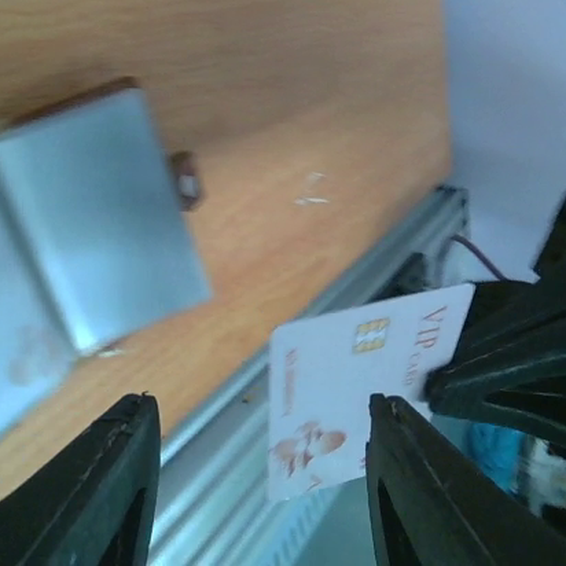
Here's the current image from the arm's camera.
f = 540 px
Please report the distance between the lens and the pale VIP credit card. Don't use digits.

Five inches.

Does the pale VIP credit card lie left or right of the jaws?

Right.

